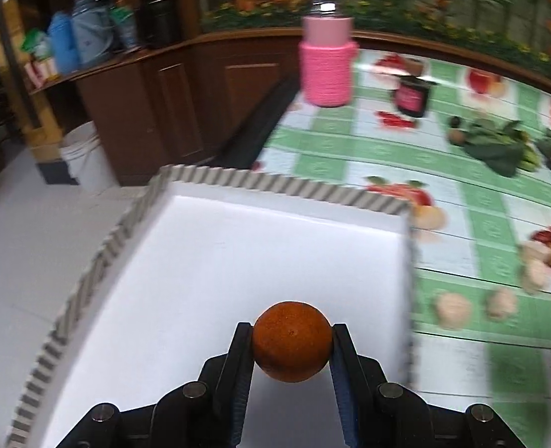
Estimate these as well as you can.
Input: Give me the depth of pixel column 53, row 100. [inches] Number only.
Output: 54.9
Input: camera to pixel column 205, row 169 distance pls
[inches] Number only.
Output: 10.9
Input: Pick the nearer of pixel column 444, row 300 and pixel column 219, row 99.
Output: pixel column 444, row 300
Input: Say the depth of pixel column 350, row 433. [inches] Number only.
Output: 2.7
